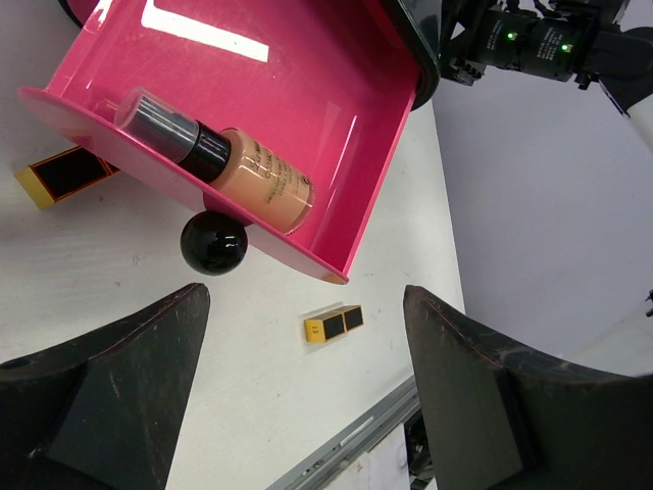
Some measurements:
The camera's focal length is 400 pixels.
The camera depth at pixel column 449, row 101 is eighty-three centimetres.
The camera depth at pixel column 16, row 310 is twenty-one centimetres.
The camera depth at pixel column 133, row 427 is nine centimetres.
The camera depth at pixel column 98, row 404 is eight centimetres.
The camera depth at pixel column 556, row 68 is forty centimetres.
